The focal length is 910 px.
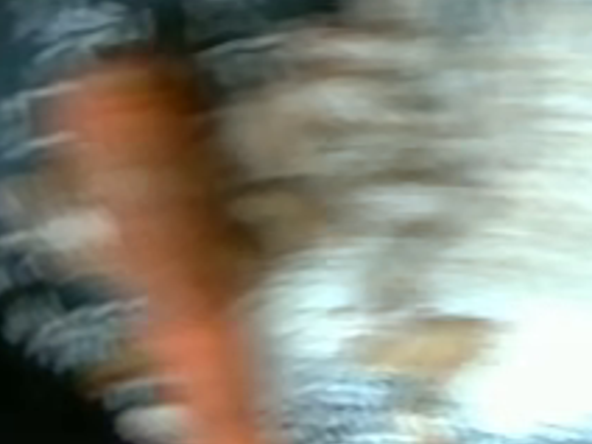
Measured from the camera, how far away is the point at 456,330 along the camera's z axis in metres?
0.217

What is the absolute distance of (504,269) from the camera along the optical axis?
210mm

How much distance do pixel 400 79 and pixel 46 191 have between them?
9.2 cm

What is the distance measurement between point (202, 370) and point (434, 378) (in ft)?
0.182

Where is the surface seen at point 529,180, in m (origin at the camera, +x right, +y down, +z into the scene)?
(0.053, -0.010, 0.204)

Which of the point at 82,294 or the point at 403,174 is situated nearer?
the point at 403,174

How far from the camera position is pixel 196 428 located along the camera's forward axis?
0.720ft

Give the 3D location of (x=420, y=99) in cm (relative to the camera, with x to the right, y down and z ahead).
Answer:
(2.8, -2.7, 20.5)

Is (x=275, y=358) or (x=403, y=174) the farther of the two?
(x=275, y=358)

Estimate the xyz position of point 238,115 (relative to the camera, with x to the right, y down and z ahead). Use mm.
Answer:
(-12, -24, 218)

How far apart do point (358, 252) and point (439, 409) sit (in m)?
0.045

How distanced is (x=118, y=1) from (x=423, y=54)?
0.070 meters

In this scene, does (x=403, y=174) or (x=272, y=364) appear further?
(x=272, y=364)

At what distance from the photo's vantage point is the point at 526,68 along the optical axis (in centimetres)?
19.9

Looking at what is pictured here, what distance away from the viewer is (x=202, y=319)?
20.8 centimetres

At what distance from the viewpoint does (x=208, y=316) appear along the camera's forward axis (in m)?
0.208

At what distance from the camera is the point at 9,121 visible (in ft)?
0.781

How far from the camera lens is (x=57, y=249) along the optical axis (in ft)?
0.797

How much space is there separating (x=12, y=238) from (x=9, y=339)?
0.027m

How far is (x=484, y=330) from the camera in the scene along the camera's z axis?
216 millimetres

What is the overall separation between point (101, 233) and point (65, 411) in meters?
0.051
